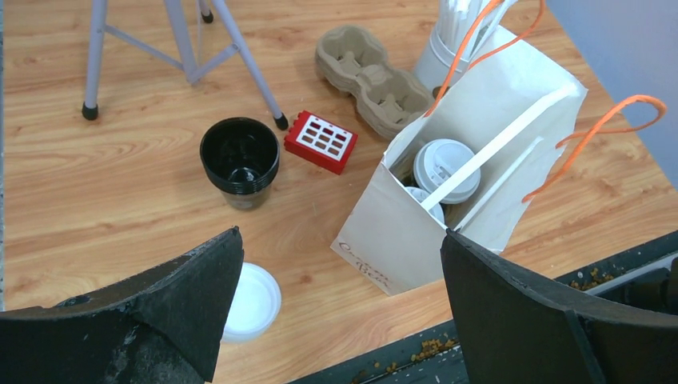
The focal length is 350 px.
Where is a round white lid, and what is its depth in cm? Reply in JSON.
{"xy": [257, 299], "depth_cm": 41.6}
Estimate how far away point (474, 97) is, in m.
0.413
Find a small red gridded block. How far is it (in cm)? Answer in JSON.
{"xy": [318, 140], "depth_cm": 52.8}
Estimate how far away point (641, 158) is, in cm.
70.0
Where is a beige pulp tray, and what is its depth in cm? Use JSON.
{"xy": [394, 99], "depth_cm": 58.6}
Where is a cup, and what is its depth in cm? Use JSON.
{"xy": [238, 144], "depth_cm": 44.7}
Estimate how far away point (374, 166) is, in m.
0.567
